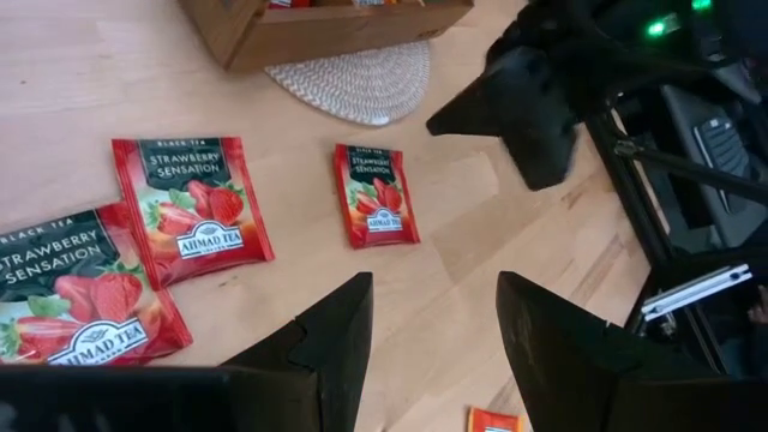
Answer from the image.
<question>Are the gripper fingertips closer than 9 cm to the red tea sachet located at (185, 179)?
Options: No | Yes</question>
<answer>No</answer>
